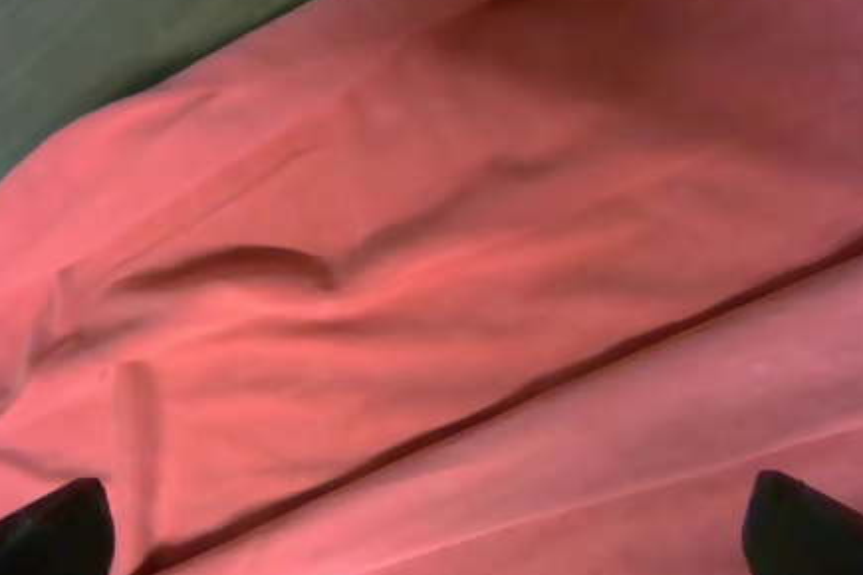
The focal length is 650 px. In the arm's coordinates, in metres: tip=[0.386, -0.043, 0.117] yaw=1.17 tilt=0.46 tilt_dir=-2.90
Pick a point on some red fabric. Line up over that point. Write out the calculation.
Red fabric: pixel (489, 296)
Where the gripper would land: (532, 371)
Error right in the picture: about -0.015 m
Error up in the picture: about 0.025 m
Picture right, in the arm's axes = (cos(yaw), sin(yaw)) = (cos(1.17), sin(1.17)) = (0.390, 0.921)
Picture up, in the arm's axes = (-sin(yaw), cos(yaw)) = (-0.921, 0.390)
Move = error right * picture right + error up * picture up = -0.015 * (0.390, 0.921) + 0.025 * (-0.921, 0.390) = (-0.029, -0.004) m
New position = tip + move = (0.386, -0.043) + (-0.029, -0.004) = (0.357, -0.047) m
Length of the move = sqrt((-0.029)^2 + (-0.004)^2) = 0.029 m
Already lined up (within 0.02 m)? 0.029 >= 0.02, so no
